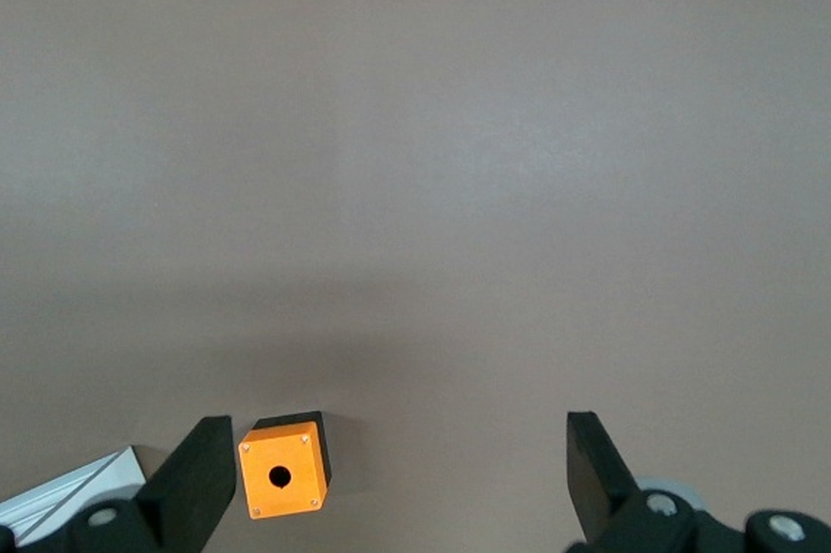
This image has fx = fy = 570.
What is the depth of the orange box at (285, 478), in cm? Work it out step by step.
Real size: about 8.7 cm
Endpoints: (278, 422), (290, 514)
Size in the image = sqrt((290 - 278)^2 + (514 - 422)^2) = 93 px
Depth = focal length * real size / size in the image = 570 * 8.7 / 93 = 53.3 cm
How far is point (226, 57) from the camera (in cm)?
60.0
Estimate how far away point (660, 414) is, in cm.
61.7
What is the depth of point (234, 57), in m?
0.60
